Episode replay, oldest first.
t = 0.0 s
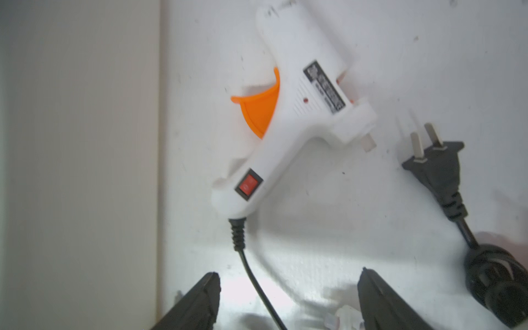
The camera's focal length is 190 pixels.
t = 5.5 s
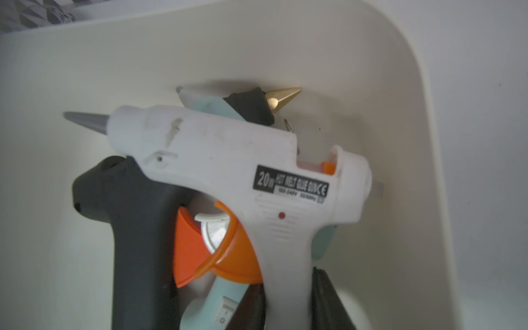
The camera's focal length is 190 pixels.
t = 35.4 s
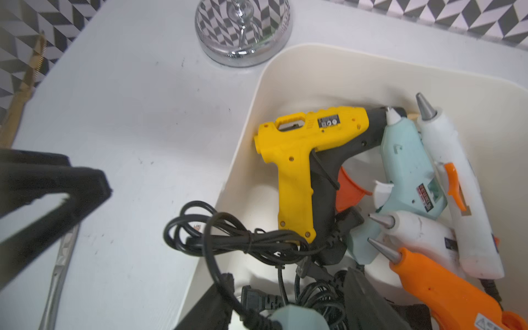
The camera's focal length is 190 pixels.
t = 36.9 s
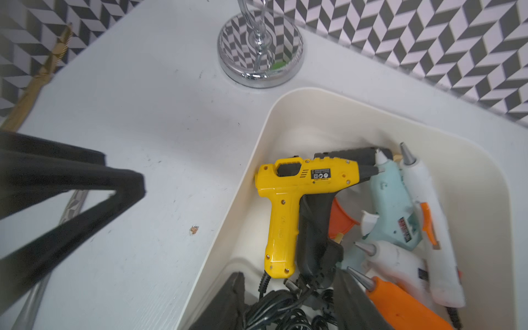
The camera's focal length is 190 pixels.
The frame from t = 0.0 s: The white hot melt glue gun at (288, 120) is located 8 centimeters from the end effector's fingertips.
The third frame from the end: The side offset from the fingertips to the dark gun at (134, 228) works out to 8 centimeters to the left.
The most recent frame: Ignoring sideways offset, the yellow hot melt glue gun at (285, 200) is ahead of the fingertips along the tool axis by 10 centimeters.
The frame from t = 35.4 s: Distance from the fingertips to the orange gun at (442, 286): 13 centimeters.
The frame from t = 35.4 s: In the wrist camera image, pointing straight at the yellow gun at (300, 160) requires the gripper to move up.
